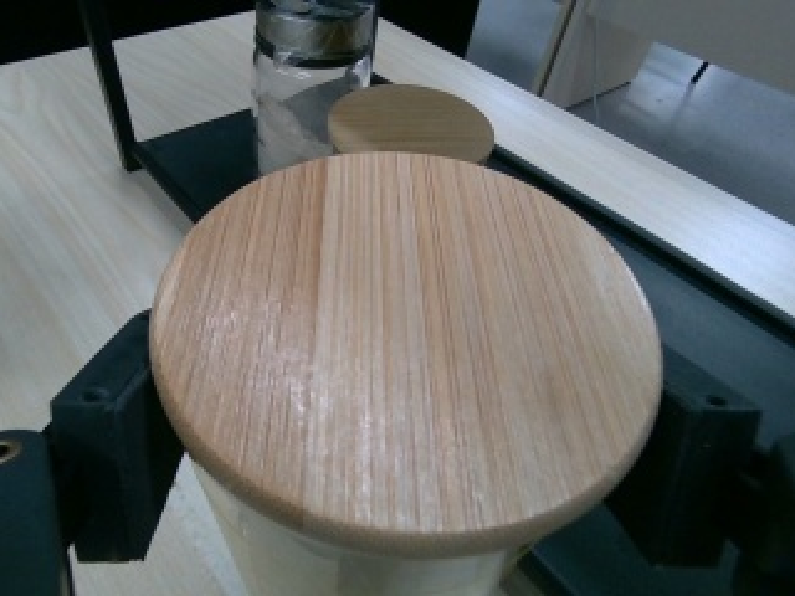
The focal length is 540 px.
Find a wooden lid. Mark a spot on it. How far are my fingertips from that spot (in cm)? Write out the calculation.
Where the fingertips would meet: at (365, 330), depth: about 11.2 cm
Wooden lid: at (406, 341), depth: about 7.1 cm
Ahead = object depth - fingertip depth = 7.1 - 11.2 = -4.1 cm
Right of the fingertips: about 0.2 cm
Down from the fingertips: about -0.1 cm
Total distance = sqrt(ahead^2 + right^2 + down^2) = sqrt((-4.1)^2 + 0.2^2 + (-0.1)^2) = 4.1 cm
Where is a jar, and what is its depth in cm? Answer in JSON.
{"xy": [314, 31], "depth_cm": 24.4}
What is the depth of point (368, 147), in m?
0.21
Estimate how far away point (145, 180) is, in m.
0.35
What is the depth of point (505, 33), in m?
2.12
